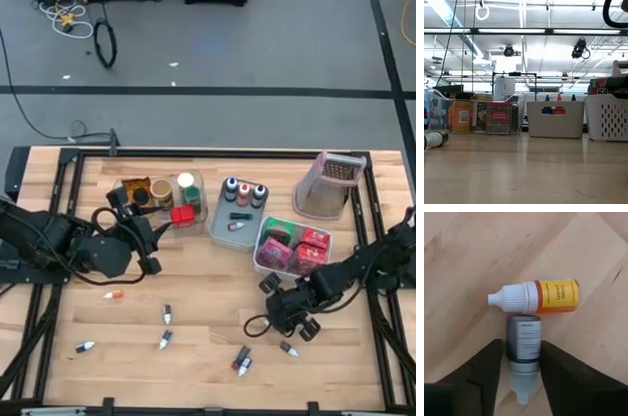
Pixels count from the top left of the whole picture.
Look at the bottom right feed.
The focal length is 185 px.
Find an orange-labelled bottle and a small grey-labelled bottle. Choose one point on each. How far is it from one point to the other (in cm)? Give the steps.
Orange-labelled bottle: pixel (544, 297), depth ≈ 8.8 cm
Small grey-labelled bottle: pixel (523, 345), depth ≈ 9.1 cm
Gap in the image plane ≈ 2.5 cm
Depth gap = 9.1 − 8.8 = 0.3 cm
Total distance = √(gap in the image plane² + depth gap²) = √(2.5² + 0.3²) = 2.5 cm
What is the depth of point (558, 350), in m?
0.088
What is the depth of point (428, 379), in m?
0.099
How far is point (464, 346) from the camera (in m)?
0.101
